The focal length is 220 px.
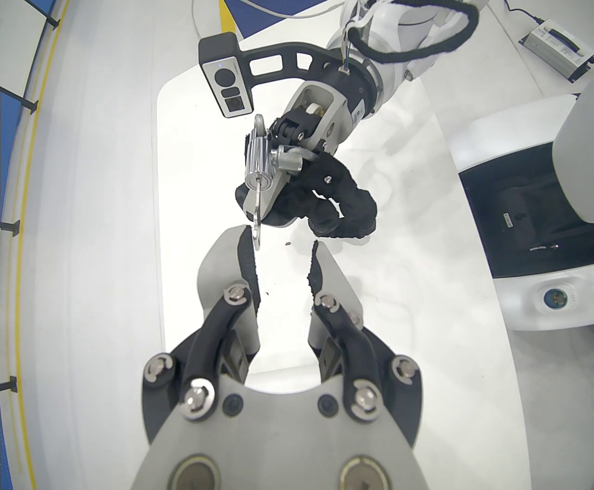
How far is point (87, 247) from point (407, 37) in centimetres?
203.6

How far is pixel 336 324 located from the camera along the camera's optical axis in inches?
3.21

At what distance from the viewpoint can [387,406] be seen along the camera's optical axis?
0.062 m

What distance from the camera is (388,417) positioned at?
5.5 cm

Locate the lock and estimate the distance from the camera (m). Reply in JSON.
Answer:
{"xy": [257, 153], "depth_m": 0.146}

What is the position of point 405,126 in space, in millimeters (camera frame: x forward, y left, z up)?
(371, -210, 209)

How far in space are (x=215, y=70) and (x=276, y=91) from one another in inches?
13.39

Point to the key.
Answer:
(255, 218)

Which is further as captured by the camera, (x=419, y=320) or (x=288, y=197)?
(x=419, y=320)

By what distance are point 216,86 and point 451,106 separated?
3.795ft

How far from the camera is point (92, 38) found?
200.0 cm

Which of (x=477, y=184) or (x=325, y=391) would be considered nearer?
(x=325, y=391)

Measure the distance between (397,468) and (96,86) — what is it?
9.302 ft

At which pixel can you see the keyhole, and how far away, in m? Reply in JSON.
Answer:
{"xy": [257, 181], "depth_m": 0.150}

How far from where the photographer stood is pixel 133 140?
1.535 meters

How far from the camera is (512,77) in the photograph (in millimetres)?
839

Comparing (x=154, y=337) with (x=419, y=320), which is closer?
(x=419, y=320)

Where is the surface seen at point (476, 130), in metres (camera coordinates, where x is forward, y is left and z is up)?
(0.587, -0.542, 0.332)

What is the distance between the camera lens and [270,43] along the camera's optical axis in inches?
19.28

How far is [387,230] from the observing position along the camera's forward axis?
35.7cm
